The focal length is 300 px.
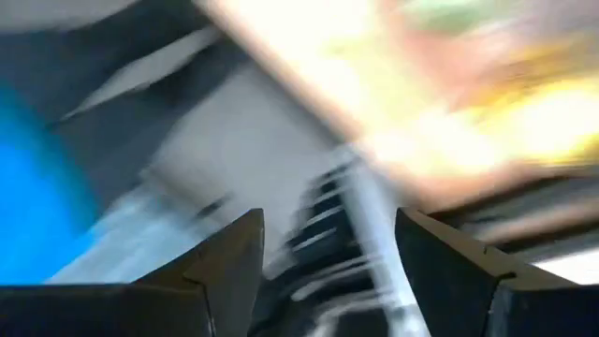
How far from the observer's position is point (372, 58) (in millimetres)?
205

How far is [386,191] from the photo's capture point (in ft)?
0.827

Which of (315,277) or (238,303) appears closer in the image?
(238,303)

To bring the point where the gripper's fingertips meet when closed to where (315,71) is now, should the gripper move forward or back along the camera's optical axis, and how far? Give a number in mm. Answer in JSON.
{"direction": "forward", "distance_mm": 115}

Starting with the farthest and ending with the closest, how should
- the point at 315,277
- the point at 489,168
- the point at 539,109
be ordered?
the point at 315,277
the point at 489,168
the point at 539,109

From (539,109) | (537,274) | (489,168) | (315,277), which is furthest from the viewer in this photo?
(315,277)

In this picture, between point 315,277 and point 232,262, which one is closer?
point 232,262

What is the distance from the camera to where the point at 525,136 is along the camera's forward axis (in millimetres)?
206

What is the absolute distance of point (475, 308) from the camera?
0.209 ft

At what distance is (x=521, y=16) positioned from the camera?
0.537 ft

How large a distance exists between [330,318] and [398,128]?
314 millimetres

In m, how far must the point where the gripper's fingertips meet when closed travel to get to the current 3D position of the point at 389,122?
0.145

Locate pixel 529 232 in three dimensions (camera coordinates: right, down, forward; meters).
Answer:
(0.188, 0.054, 0.253)

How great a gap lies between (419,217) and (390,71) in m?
0.141

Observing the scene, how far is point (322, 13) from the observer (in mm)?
196

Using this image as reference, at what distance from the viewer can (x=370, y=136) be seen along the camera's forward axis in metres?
0.246

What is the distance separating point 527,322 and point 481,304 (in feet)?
0.037

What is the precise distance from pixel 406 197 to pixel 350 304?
20.8cm

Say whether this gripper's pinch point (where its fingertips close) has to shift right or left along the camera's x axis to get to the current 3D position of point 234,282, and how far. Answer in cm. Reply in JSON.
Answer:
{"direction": "left", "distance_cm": 2.8}

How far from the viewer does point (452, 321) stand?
0.072 meters

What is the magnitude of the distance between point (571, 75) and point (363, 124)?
5.06 inches

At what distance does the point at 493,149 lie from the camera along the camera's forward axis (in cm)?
22.0

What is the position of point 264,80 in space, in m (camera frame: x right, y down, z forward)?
(-0.032, -0.069, 0.239)

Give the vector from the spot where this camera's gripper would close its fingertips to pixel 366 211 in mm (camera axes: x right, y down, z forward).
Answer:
(38, 15, 132)

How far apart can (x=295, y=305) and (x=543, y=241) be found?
0.956ft

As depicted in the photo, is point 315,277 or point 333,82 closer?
point 333,82

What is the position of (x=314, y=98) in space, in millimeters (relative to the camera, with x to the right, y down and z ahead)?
(7, -55, 240)
